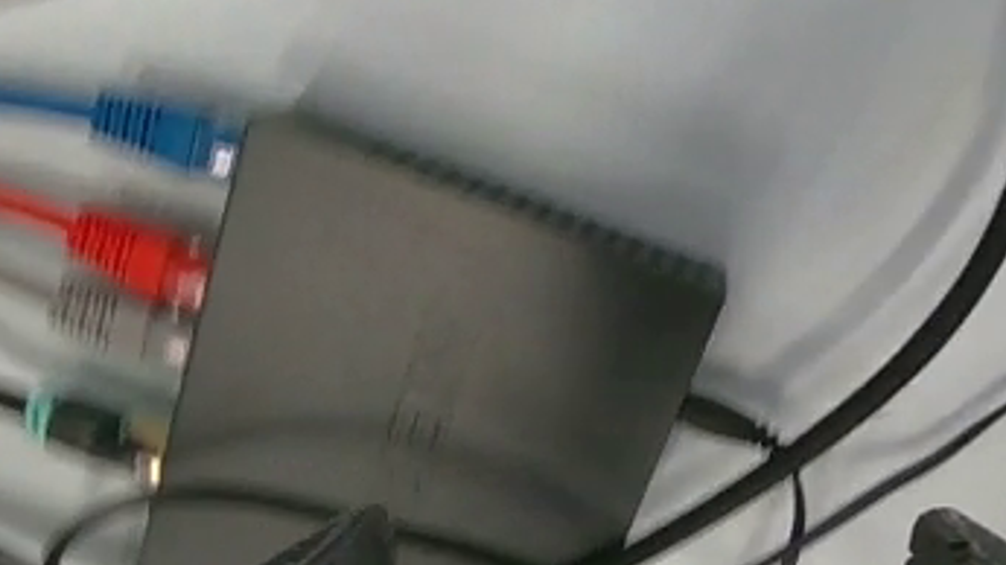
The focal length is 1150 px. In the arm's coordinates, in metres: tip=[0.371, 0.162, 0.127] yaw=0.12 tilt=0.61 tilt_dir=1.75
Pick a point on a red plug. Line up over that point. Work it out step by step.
Red plug: pixel (156, 263)
Going straight down, the gripper lands at: (672, 363)
Offset right in the image: about -0.107 m
Offset up in the image: about 0.020 m
Image right, in the arm's axes = (cos(yaw), sin(yaw)) = (cos(0.12), sin(0.12)) = (0.993, 0.120)
Image up, in the arm's axes = (-sin(yaw), cos(yaw)) = (-0.120, 0.993)
Move = offset right * image right + offset up * image up = -0.107 * (0.993, 0.120) + 0.020 * (-0.120, 0.993) = (-0.109, 0.007) m
Goal = tip + move = (0.371, 0.162) + (-0.109, 0.007) = (0.262, 0.169) m
Distance to move = sqrt((-0.109)^2 + 0.007^2) = 0.109 m
Already lined up (within 0.02 m)? 0.109 >= 0.02, so no
